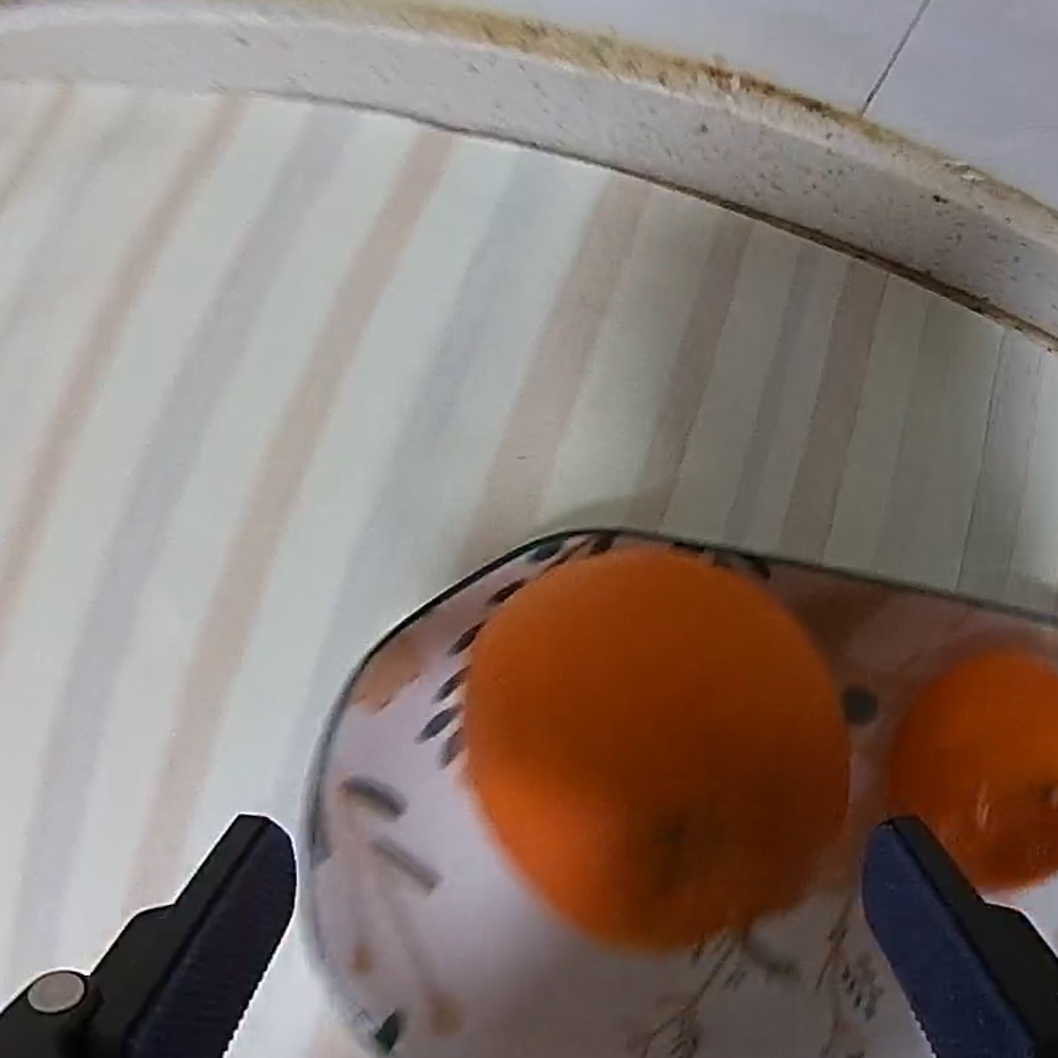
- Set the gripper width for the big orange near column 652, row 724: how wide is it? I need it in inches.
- 2.7 in.
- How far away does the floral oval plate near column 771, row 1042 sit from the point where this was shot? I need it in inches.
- 7.7 in.
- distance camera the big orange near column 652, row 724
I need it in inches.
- 5.3 in.
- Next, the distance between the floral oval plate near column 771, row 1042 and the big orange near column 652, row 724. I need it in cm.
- 12.5 cm.
